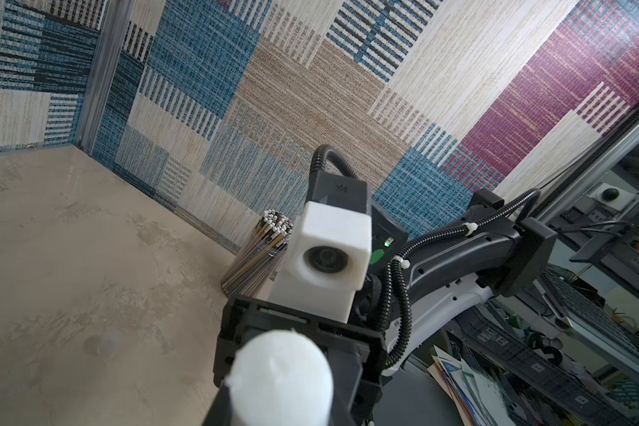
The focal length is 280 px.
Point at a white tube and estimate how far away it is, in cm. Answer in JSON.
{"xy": [279, 381], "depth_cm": 6.0}
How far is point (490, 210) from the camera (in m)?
0.362
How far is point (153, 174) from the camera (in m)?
0.759
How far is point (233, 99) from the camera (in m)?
0.655
